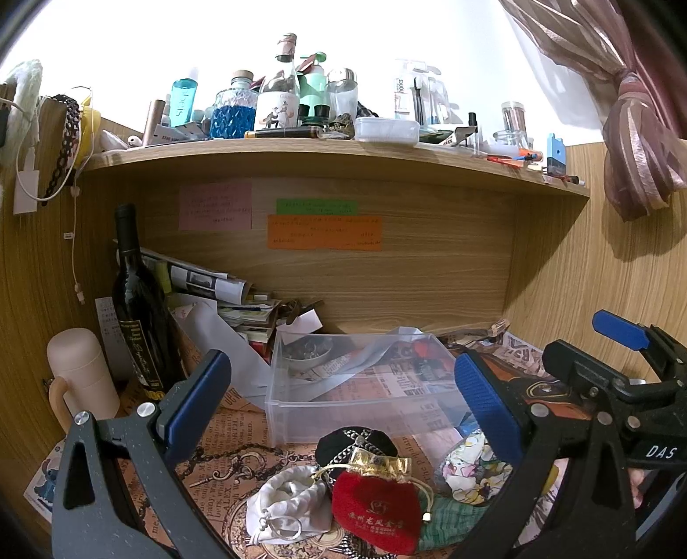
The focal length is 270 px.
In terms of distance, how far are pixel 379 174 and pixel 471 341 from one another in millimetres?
426

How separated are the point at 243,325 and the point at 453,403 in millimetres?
311

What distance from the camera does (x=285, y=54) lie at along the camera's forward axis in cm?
24.6

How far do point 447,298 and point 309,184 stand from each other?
361 millimetres

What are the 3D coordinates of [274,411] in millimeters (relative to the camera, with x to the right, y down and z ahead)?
(-70, 135, 248)

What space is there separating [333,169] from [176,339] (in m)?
0.314

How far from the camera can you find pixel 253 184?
44.0 centimetres

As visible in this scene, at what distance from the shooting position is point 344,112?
1.088 feet

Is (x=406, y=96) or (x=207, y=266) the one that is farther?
(x=207, y=266)

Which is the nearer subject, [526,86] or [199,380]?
[199,380]

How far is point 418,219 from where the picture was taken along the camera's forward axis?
494 millimetres

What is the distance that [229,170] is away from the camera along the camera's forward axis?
0.354 meters

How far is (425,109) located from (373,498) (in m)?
0.549

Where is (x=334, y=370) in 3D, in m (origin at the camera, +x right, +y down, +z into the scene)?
(-0.016, 0.151, 0.429)

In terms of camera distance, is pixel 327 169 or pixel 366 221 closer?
pixel 327 169

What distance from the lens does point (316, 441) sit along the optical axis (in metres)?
0.278

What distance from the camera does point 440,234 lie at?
0.506 meters

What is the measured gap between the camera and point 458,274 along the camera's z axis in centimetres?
53.3

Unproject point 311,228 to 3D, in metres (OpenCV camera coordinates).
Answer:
(-0.057, -0.090, 0.475)

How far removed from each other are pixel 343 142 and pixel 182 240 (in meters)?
0.370

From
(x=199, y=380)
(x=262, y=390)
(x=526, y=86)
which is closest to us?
(x=199, y=380)

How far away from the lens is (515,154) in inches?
11.84

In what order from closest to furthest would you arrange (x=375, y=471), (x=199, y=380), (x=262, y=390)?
(x=199, y=380) < (x=375, y=471) < (x=262, y=390)
